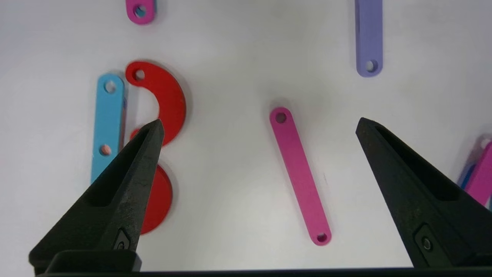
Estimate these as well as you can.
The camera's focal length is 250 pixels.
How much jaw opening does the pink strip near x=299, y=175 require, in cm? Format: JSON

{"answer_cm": 2}

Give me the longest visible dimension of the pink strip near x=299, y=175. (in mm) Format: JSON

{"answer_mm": 128}

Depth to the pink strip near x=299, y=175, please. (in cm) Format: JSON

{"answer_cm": 21}

